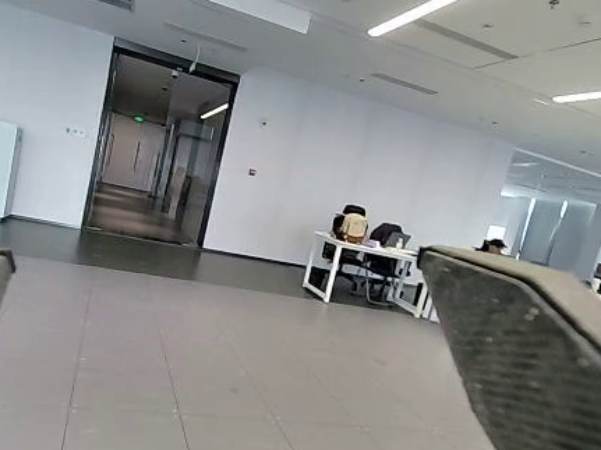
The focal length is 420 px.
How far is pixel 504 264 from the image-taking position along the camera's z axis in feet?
0.254

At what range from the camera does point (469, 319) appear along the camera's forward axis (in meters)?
0.082

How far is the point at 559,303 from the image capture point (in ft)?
0.216

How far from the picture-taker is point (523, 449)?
0.068 m

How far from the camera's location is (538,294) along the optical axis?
68 mm

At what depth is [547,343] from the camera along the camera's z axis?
65 millimetres

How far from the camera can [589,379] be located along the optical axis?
0.197 feet

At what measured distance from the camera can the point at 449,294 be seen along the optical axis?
3.42 inches

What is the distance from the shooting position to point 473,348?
80 mm
